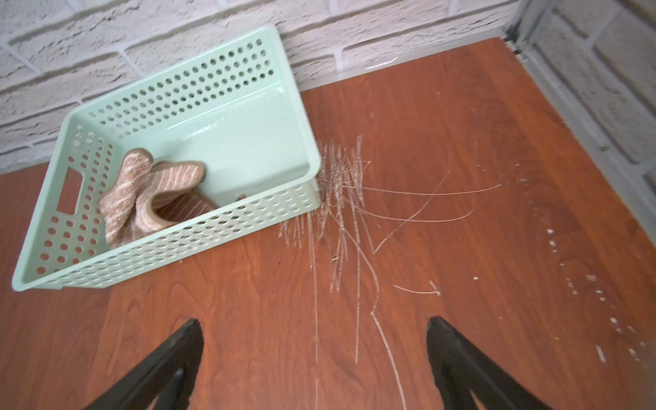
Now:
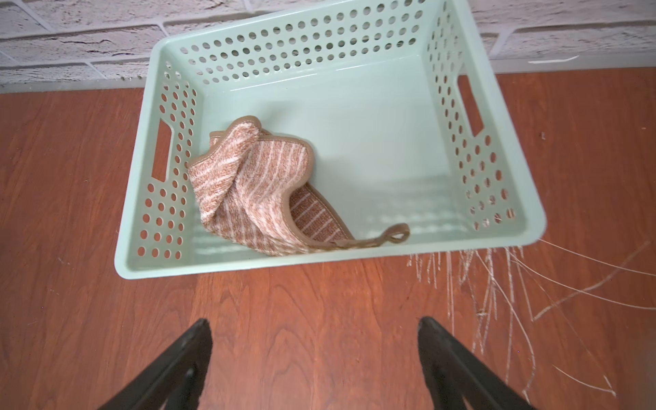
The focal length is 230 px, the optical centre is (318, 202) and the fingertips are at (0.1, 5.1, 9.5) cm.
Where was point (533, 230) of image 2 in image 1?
[314, 168]
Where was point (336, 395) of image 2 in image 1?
[222, 363]
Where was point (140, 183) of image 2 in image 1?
[42, 216]
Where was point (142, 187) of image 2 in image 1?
[45, 219]
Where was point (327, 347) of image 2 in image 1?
[215, 323]
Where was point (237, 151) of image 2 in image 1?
[129, 176]
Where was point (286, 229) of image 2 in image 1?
[149, 219]
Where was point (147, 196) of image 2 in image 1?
[51, 226]
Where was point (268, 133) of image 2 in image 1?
[169, 162]
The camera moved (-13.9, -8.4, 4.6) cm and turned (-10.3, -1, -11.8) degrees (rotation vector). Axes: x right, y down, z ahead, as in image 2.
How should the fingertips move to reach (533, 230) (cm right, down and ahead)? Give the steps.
Same point in image 1: (314, 168)
Lens distortion: small
Without the rotation = (314, 168) rotated by (10.3, 1, 11.8) degrees = (330, 125)
Parallax in x = 330 - 533 = -203 px
Pixels from centre = 330 - 318 = 12 px
Depth = (focal length * move right - pixels from centre * move ahead) / parallax = (230 * (-13.9) - 12 * 4.6) / (-203) = (-3197 - 55.2) / (-203) = -3252.2 / (-203) = 16.0 cm
Right of the camera = (x - centre x) * depth / focal length = (533 - 318) * 16.0 / 230 = 15.0 cm
Down from the camera = (y - centre y) * depth / focal length = (230 - 202) * 16.0 / 230 = 1.9 cm
From the fingertips = (right, down, depth) - fingertips = (15.0, 1.9, 16.0) - (0.1, 5.1, 9.5) = (14.9, -3.2, 6.5) cm
Between the fingers? no
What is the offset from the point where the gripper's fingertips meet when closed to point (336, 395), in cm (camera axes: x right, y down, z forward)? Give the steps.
Same point in image 1: (222, 363)
Lens distortion: small
Without the rotation = (222, 363) rotated by (10.3, 1, 11.8) degrees = (211, 288)
Parallax in x = 211 - 336 = -125 px
Pixels from centre = 211 - 318 = -107 px
Depth = (focal length * move right - pixels from centre * move ahead) / parallax = (230 * (-13.9) - (-107) * 4.6) / (-125) = (-3197 - (-492.2)) / (-125) = -2704.8 / (-125) = 21.6 cm
Right of the camera ≈ 1.6 cm
Down from the camera ≈ 16.9 cm
From the fingertips = (right, down, depth) - fingertips = (1.6, 16.9, 21.6) - (0.1, 5.1, 9.5) = (1.5, 11.8, 12.1) cm
Between the fingers? no
